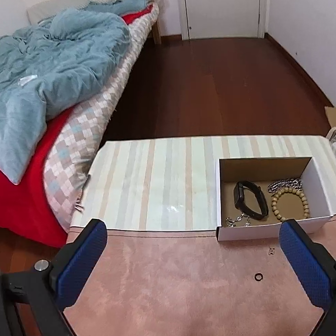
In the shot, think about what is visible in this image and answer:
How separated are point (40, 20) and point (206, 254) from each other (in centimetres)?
276.2

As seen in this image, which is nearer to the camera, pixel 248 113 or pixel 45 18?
pixel 248 113

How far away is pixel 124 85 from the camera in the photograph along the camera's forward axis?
0.801m

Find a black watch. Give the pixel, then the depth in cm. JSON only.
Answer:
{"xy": [250, 200], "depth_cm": 36.1}

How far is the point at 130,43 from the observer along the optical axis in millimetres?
955

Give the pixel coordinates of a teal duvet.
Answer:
(35,75)

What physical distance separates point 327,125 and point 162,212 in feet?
4.042

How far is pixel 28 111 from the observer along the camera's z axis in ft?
1.393

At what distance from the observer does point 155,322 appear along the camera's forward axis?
0.264 m

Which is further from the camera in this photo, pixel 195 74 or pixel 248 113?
pixel 195 74

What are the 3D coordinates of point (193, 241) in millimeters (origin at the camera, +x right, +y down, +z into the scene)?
(41, 123, 339)

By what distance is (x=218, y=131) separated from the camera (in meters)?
1.103

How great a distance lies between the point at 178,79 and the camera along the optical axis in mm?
1484

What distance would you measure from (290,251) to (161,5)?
236.1 cm

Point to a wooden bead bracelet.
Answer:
(289, 201)

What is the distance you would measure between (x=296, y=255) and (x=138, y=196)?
35.0 centimetres

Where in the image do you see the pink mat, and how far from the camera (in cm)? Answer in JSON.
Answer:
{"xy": [190, 286], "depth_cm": 29.3}

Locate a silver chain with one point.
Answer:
(284,184)

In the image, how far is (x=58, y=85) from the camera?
0.489 meters

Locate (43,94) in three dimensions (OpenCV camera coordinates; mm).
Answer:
(-325, -182, 450)

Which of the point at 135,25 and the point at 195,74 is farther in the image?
the point at 195,74

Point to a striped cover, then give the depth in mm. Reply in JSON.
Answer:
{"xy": [163, 173], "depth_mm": 434}

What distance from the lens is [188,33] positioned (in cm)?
198.1
